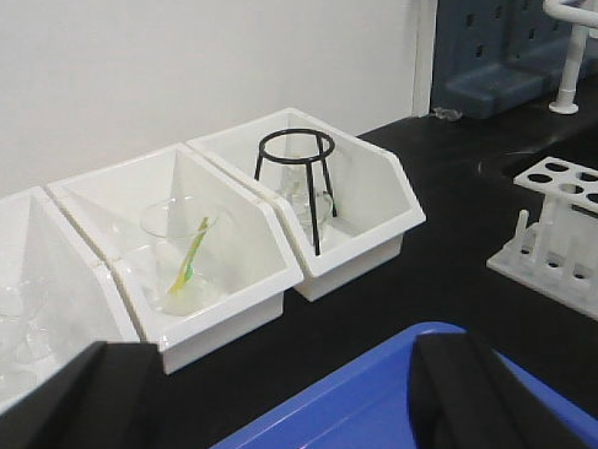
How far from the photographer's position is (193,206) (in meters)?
0.665

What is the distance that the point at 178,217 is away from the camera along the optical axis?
0.688 meters

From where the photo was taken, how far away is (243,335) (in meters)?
0.588

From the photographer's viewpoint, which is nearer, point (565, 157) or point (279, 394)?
point (279, 394)

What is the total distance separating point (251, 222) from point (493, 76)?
61.2cm

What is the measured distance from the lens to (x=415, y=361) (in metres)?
0.122

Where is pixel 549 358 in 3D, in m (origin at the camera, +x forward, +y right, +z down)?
(0.550, 0.224, 0.120)

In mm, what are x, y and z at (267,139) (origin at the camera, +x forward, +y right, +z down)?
(664, -35, -93)

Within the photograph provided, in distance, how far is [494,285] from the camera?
25.07 inches

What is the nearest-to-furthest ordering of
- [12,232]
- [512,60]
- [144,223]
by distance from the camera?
[12,232] < [144,223] < [512,60]

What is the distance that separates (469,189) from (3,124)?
0.563m

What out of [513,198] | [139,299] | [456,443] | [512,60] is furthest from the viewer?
[512,60]

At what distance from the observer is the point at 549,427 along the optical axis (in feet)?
0.312

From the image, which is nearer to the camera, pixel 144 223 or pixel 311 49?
pixel 144 223

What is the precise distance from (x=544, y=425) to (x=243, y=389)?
459 mm

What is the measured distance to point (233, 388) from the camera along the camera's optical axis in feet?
1.748

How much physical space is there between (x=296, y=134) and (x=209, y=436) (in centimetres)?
34.4

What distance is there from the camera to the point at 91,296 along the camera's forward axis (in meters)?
0.516

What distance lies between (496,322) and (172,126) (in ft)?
1.446

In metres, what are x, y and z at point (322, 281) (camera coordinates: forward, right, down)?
(0.616, 0.024, 0.059)

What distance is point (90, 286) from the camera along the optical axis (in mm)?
510

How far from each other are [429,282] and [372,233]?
0.089 meters
